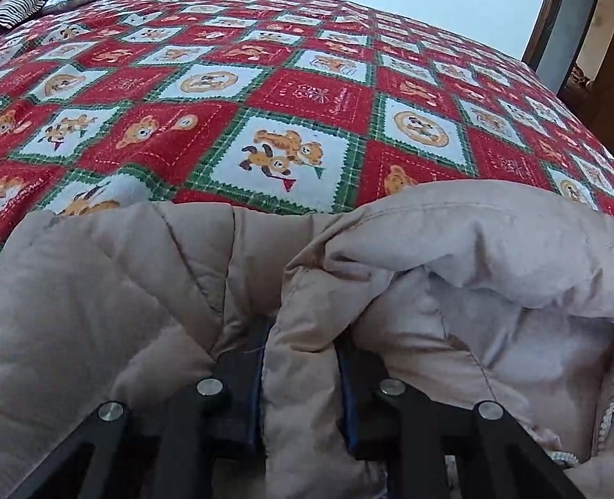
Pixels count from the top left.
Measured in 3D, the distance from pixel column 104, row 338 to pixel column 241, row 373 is 4.5cm.
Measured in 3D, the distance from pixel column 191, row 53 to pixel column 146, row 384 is 35.1cm.
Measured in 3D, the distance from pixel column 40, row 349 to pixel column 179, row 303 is 5.1cm.
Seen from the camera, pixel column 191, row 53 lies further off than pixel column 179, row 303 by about 20.2cm.
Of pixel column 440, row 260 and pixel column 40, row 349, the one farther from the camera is pixel column 440, row 260.
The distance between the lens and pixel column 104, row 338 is 8.6cm.
